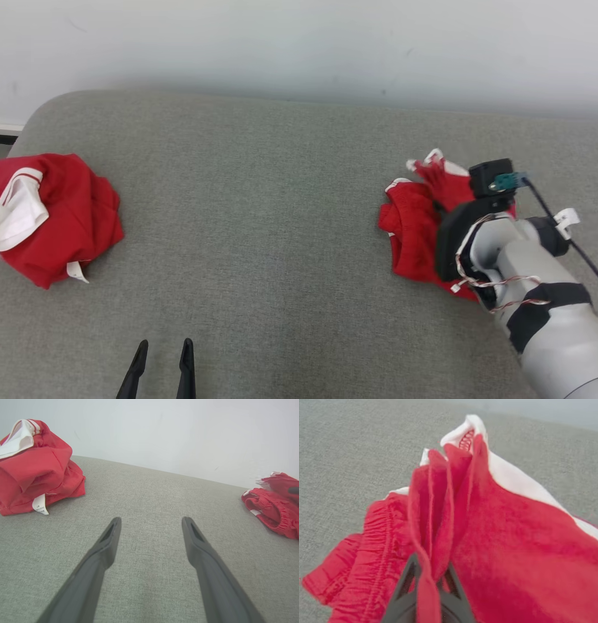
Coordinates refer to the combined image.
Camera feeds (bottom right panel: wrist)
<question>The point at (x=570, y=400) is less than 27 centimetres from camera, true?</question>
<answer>no</answer>
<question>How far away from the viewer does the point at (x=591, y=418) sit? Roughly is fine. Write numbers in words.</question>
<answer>forty centimetres</answer>
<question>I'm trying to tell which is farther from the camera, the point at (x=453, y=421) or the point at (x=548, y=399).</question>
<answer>the point at (x=548, y=399)</answer>
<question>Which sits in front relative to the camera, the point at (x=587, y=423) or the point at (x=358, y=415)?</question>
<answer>the point at (x=358, y=415)</answer>
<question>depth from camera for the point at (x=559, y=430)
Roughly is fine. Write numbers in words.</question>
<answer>twenty-five centimetres</answer>
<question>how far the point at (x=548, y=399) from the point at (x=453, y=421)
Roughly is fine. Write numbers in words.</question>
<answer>twenty-one centimetres</answer>
